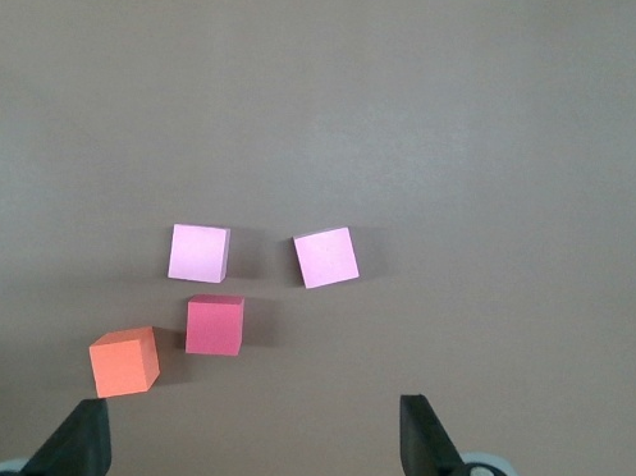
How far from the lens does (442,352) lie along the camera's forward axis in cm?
64.3

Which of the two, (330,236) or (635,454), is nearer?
(330,236)

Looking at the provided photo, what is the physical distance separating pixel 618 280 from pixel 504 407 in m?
0.216

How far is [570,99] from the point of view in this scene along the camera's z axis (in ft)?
2.065

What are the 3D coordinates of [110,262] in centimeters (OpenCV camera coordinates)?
(-26.3, 3.2, 61.4)

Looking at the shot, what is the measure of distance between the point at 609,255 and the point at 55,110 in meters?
0.723

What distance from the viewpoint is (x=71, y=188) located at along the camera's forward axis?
605 millimetres

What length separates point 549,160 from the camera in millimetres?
633

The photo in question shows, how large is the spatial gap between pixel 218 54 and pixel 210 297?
0.992ft

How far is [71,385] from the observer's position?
2.039 feet

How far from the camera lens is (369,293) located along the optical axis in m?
0.633

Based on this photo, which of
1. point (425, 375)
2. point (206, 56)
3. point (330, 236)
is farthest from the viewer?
point (425, 375)

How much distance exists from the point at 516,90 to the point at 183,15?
42.5 cm

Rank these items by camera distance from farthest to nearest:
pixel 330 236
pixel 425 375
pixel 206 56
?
pixel 425 375, pixel 206 56, pixel 330 236

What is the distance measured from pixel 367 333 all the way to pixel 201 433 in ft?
0.819

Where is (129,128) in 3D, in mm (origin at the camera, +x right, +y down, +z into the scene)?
(-236, -137, 604)

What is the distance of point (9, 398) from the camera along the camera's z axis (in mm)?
618

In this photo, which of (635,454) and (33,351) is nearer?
(33,351)

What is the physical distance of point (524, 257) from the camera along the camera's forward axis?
0.640 meters

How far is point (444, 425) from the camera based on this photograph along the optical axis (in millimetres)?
650

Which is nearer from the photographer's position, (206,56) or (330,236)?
(330,236)

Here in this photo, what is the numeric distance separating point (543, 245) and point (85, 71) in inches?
24.28

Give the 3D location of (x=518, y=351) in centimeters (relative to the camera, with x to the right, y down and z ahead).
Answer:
(25.5, 14.4, 64.8)
